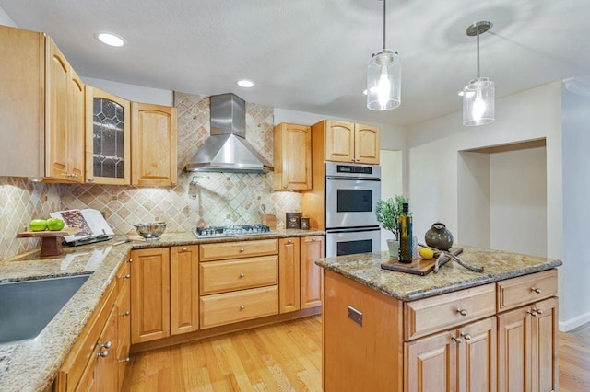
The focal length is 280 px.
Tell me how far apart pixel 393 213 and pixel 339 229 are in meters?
1.59

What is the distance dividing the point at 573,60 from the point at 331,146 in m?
2.18

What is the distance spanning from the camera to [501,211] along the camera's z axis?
13.0 feet

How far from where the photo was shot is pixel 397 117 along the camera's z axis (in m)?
4.04

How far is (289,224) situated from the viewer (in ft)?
11.1

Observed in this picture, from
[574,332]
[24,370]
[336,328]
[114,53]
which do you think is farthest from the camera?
[574,332]

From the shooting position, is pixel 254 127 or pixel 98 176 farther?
pixel 254 127

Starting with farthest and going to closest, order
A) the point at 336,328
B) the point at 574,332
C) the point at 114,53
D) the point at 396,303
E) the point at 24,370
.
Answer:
the point at 574,332
the point at 114,53
the point at 336,328
the point at 396,303
the point at 24,370

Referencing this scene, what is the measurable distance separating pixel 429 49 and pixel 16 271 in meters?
2.99

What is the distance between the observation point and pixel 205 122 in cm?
314

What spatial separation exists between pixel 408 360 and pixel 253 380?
132 centimetres

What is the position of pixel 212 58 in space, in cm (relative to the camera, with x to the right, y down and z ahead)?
(-68, -114, 229)

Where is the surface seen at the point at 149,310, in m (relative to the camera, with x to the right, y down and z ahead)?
(-1.23, 0.97, 2.35)

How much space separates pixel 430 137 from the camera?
412cm

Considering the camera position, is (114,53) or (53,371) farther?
(114,53)

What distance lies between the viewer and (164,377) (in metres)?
2.05

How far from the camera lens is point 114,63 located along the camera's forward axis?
7.72ft

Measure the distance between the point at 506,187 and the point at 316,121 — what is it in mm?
2828

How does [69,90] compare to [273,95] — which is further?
[273,95]

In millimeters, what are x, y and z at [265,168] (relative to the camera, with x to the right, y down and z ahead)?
(-318, -298, 3029)

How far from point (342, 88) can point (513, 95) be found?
194cm

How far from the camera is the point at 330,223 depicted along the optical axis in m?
3.15

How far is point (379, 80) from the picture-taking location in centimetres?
161
